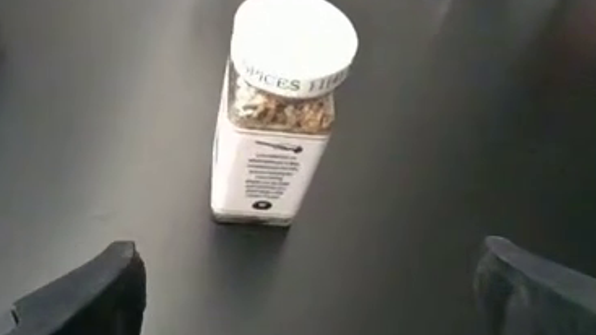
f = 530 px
What's the forward offset of the tan-lidded round spice jar @ 294,38 from the fingertips along the tool axis? (Unit: cm) -> About 9.4 centimetres.
Please check if the fingers are aligned to the tan-lidded round spice jar @ 294,38 within 2 centimetres. Reply YES or NO. -> NO.
